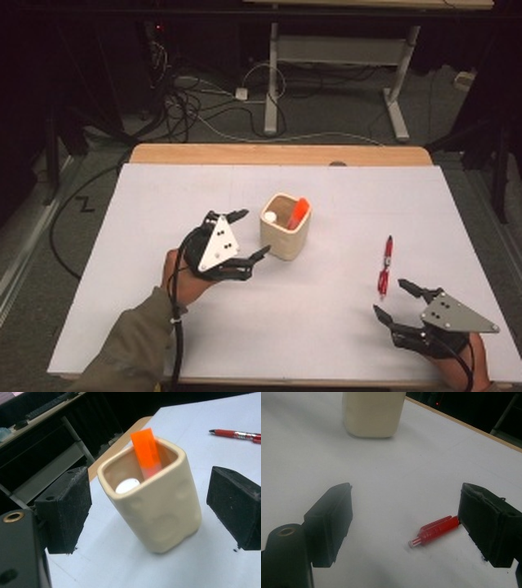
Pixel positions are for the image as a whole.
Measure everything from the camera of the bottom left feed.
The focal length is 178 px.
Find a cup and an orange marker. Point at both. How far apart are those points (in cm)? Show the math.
Cup: at (159, 510), depth ≈ 16.6 cm
Orange marker: at (146, 451), depth ≈ 19.3 cm
Difference across the image ≈ 6.3 cm
Depth difference = 19.3 - 16.6 = 2.7 cm
Total distance = sqrt(difference across the image^2 + depth difference^2) = sqrt(6.3^2 + 2.7^2) = 6.9 cm
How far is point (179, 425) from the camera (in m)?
0.445
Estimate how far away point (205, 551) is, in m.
0.197
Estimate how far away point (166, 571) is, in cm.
19.8
